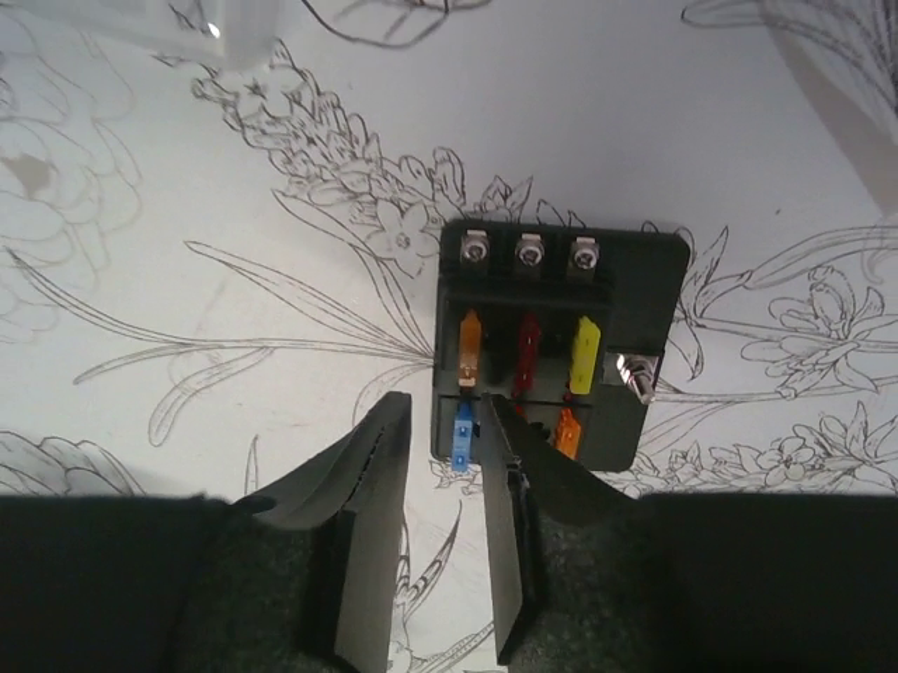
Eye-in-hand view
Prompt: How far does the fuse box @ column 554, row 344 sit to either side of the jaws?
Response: 3.3 cm right.

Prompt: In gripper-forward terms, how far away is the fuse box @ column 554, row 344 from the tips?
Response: 1.4 cm.

